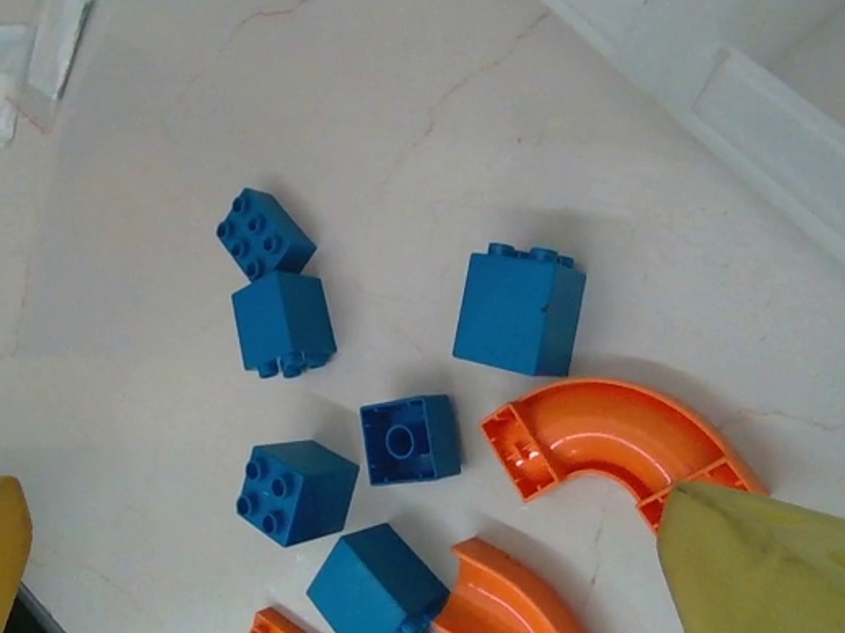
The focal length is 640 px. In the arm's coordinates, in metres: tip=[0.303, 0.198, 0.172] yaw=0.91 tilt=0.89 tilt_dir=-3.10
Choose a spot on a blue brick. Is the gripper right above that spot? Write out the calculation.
Blue brick: at (297, 492)
Spot straight below the gripper: (624, 445)
Error right in the picture ≈ -0.122 m
Error up in the picture ≈ -0.024 m
Picture right, in the arm's axes = (cos(yaw), sin(yaw)) = (cos(0.91), sin(0.91)) = (0.614, 0.790)
Picture up, in the arm's axes = (-sin(yaw), cos(yaw)) = (-0.790, 0.614)
Move = error right × picture right + error up × picture up = -0.122 × (0.614, 0.790) + (-0.024) × (-0.790, 0.614) = (-0.056, -0.111) m
Target = tip + move = (0.303, 0.198) + (-0.056, -0.111) = (0.247, 0.087) m
Distance to move = √((-0.056)² + (-0.111)²) = 0.124 m
Lined up (within 0.02 m)? 0.124 ≥ 0.02, so no
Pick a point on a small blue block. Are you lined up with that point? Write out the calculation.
Small blue block: at (521, 301)
Spot straight below the gripper: (624, 445)
Error right in the picture ≈ -0.025 m
Error up in the picture ≈ 0.047 m
Picture right, in the arm's axes = (cos(yaw), sin(yaw)) = (cos(0.91), sin(0.91)) = (0.614, 0.790)
Picture up, in the arm's axes = (-sin(yaw), cos(yaw)) = (-0.790, 0.614)
Move = error right × picture right + error up × picture up = -0.025 × (0.614, 0.790) + 0.047 × (-0.790, 0.614) = (-0.052, 0.009) m
Target = tip + move = (0.303, 0.198) + (-0.052, 0.009) = (0.251, 0.207) m
Distance to move = √((-0.052)² + 0.009²) = 0.053 m
Lined up (within 0.02 m)? 0.053 ≥ 0.02, so no
